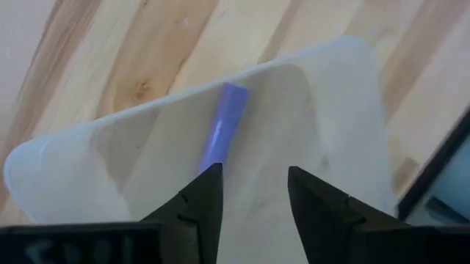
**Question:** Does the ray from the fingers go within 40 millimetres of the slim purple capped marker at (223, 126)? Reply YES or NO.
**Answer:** YES

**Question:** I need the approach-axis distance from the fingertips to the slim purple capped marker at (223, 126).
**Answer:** approximately 78 millimetres

